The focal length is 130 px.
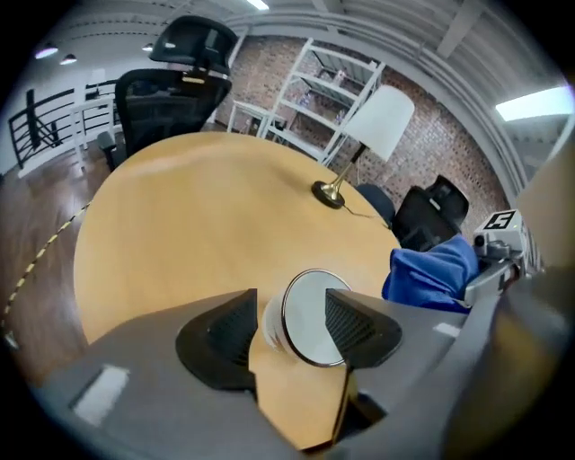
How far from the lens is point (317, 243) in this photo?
294 mm

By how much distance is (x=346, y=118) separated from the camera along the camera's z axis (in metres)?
1.241

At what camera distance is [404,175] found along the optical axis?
165.0 cm

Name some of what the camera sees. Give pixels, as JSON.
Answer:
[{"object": "mug", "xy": [311, 314]}]

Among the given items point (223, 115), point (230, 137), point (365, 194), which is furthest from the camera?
point (223, 115)

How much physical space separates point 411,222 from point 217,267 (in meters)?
1.156

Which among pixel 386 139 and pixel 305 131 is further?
pixel 305 131

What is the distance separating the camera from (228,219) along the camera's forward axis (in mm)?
232

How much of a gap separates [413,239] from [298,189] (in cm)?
97.1

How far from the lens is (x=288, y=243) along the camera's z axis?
0.846 feet

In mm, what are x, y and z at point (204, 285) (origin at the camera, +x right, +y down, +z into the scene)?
(-108, 75, 149)

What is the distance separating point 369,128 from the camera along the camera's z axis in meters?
0.261

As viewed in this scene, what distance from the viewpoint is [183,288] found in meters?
0.134

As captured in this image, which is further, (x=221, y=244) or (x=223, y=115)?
(x=223, y=115)

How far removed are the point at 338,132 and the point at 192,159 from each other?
5.374 ft

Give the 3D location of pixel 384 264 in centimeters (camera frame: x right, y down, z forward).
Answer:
(29.7, 11.9, 36.2)

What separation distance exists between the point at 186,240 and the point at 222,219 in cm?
7.1

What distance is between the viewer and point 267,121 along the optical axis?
5.314 feet
